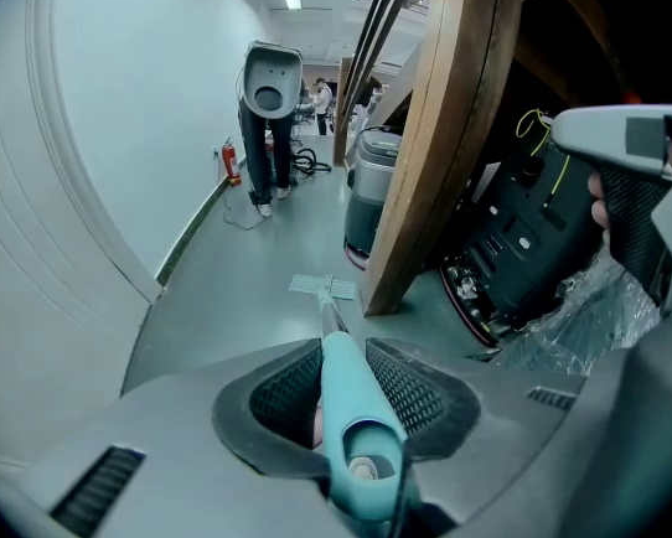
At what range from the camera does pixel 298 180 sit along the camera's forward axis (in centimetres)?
216.8

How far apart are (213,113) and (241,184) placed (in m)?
0.885

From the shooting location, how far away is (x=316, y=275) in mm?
1269

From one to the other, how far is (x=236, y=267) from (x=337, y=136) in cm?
218.1

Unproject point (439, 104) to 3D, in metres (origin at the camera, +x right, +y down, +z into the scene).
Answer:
(0.238, -0.372, 0.300)

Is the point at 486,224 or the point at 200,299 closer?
the point at 486,224

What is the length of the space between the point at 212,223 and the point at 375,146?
1.578 m

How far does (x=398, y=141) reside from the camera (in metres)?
0.775

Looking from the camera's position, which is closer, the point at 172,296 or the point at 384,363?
the point at 384,363

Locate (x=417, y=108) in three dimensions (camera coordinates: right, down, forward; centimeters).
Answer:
(22.6, -44.1, 38.4)

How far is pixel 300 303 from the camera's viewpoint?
44.66 inches

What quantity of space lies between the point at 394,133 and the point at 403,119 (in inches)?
5.26

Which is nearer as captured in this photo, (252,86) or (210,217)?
(252,86)

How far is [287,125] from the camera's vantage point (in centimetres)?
127.7

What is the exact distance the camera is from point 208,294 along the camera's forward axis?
1.112 m

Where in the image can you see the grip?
(349, 412)

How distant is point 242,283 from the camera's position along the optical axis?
119.1cm

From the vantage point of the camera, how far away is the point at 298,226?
159.6 centimetres
